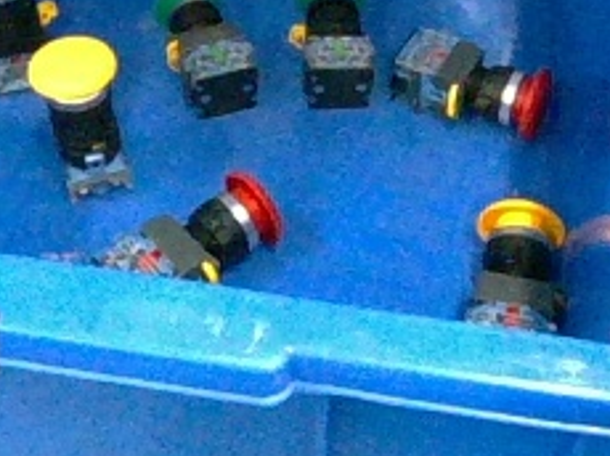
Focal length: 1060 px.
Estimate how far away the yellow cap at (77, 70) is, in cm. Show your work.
Real size ~ 3.9 cm
Edges: (30, 82), (115, 61)
Size in the image = sqrt((115 - 30)**2 + (82 - 61)**2) = 88 px
Distance from the camera = focal length * real size / size in the image = 1060 * 3.9 / 88 = 47.0 cm
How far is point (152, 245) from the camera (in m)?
0.45
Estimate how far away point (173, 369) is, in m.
0.24
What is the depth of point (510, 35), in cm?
61.8
